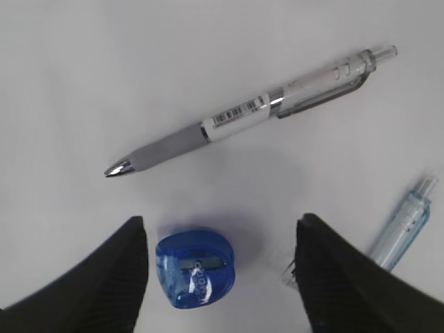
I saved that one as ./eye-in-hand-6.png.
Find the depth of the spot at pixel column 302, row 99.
The spot at pixel column 302, row 99 sits about 159 millimeters away.
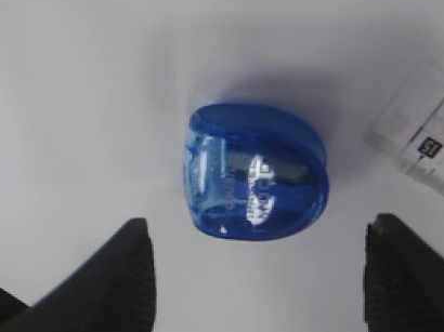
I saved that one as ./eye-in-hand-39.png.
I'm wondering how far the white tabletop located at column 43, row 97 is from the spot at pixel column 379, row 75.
About 97 millimeters apart.
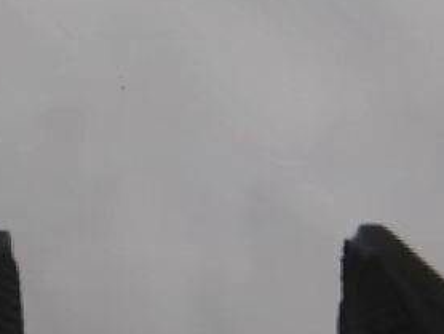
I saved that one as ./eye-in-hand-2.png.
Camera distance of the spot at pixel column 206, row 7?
Somewhere near 260 millimeters.
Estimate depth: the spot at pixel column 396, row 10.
Somewhere near 262 millimeters.
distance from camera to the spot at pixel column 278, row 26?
Approximately 263 millimeters.
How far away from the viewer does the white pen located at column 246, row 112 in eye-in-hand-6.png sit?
Roughly 160 millimeters.
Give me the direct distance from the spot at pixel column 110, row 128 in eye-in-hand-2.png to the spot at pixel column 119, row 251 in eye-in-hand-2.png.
Straight line: 47 millimeters.
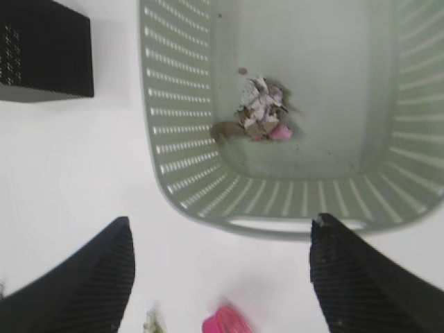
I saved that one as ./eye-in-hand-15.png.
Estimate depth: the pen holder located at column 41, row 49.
Somewhere near 241 millimeters.
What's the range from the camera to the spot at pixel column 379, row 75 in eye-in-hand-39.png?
Depth: 140 millimeters.
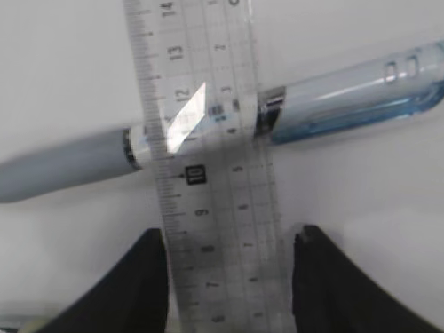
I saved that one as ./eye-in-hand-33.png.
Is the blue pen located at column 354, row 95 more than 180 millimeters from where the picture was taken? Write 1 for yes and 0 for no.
0
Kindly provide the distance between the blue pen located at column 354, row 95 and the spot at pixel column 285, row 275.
My estimate is 52 millimeters.
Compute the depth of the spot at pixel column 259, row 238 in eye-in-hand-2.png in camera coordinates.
I'd estimate 289 millimeters.
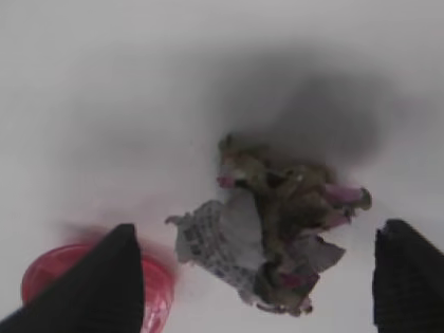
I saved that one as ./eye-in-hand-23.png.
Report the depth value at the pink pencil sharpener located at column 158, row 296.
159 millimeters or so.
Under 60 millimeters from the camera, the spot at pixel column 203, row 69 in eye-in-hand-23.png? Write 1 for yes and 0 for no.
0
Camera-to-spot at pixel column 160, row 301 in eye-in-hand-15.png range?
291 millimeters, roughly.
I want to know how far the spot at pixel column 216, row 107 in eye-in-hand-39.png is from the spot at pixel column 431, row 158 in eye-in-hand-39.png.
Around 59 millimeters, point to point.
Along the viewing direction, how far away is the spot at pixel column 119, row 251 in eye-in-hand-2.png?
289 millimeters from the camera.
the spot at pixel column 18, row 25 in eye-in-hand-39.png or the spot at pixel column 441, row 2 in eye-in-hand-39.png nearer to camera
It's the spot at pixel column 441, row 2 in eye-in-hand-39.png.
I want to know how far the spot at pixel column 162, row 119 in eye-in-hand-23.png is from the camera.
The depth is 145 millimeters.
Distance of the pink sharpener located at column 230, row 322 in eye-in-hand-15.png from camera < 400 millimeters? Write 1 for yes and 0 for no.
1
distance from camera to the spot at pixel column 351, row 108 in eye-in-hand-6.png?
Roughly 167 millimeters.
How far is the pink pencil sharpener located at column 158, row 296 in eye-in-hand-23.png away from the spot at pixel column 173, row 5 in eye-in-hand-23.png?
Approximately 85 millimeters.
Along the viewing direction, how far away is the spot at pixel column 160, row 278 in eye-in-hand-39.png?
187 millimeters.
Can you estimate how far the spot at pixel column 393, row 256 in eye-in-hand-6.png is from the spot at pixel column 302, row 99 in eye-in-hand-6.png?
About 95 millimeters.
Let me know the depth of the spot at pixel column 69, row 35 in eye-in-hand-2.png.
I'd say 262 millimeters.
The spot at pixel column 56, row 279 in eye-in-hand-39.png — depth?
It's 194 millimeters away.
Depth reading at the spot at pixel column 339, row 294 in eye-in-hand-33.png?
The spot at pixel column 339, row 294 in eye-in-hand-33.png sits about 84 millimeters away.
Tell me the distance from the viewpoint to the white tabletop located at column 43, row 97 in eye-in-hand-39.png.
The depth is 159 millimeters.
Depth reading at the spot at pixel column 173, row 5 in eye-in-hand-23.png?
The camera is 130 millimeters from the spot at pixel column 173, row 5 in eye-in-hand-23.png.
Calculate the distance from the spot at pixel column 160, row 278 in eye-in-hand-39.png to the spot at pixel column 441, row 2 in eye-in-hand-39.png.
Straight line: 124 millimeters.
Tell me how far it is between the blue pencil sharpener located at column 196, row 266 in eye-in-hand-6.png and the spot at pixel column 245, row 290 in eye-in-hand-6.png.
They're about 43 millimeters apart.
